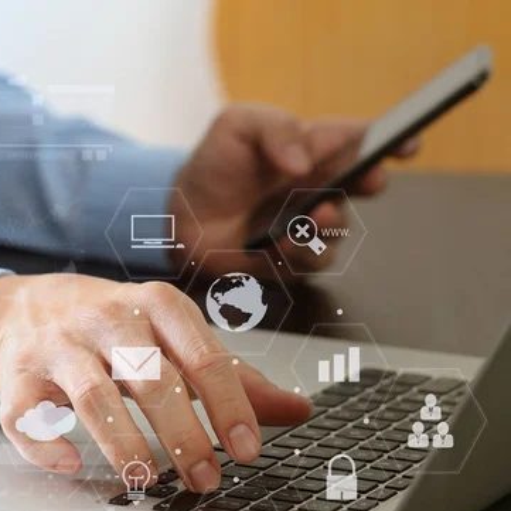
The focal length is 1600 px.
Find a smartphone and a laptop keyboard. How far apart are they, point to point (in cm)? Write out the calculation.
Smartphone: at (372, 145), depth: about 84.5 cm
Laptop keyboard: at (310, 450), depth: about 77.7 cm
Gap across the image: about 16.0 cm
Depth gap = 84.5 - 77.7 = 6.8 cm
Total distance = sqrt(gap across the image^2 + depth gap^2) = sqrt(16.0^2 + 6.8^2) = 17.4 cm
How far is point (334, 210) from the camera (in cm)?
81.2
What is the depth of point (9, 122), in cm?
79.9
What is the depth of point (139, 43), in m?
0.82
